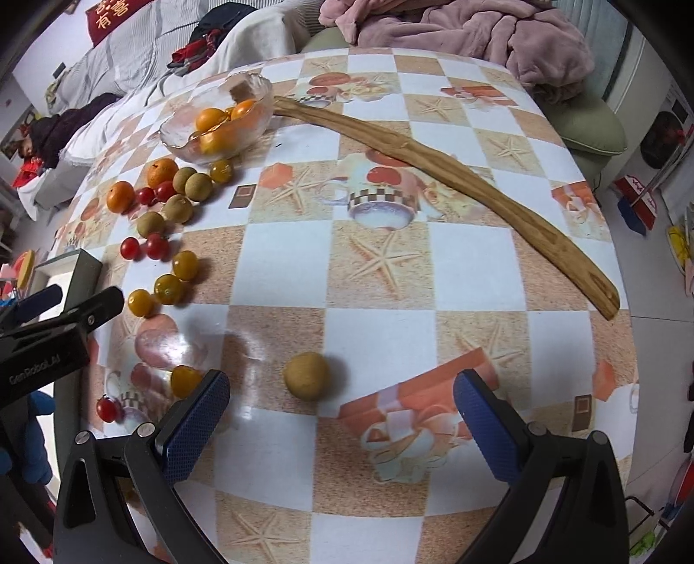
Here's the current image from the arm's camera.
Q1. Give me the depth of the spot at x=487, y=113.
(A) 25.2 inches
(B) 8.3 inches
(C) 14.5 inches
(D) 4.8 inches
A1. B

Q2. Give me the depth of the spot at x=537, y=277.
(A) 40.8 inches
(B) 11.3 inches
(C) 21.4 inches
(D) 5.9 inches
A2. D

Q3. Give me the depth of the spot at x=477, y=324.
(A) 2.7 inches
(B) 5.8 inches
A3. B

